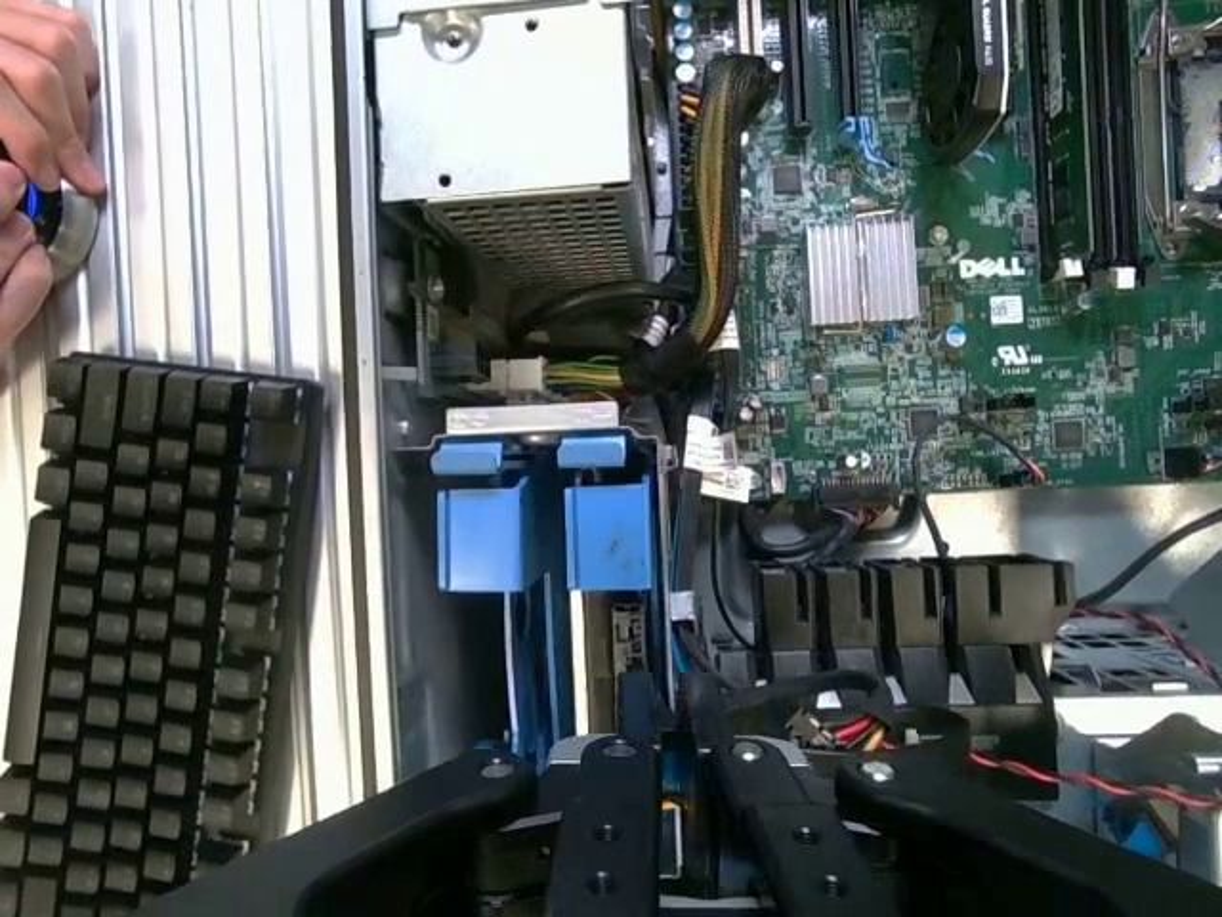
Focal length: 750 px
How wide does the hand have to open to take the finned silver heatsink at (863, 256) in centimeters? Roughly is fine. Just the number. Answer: 4
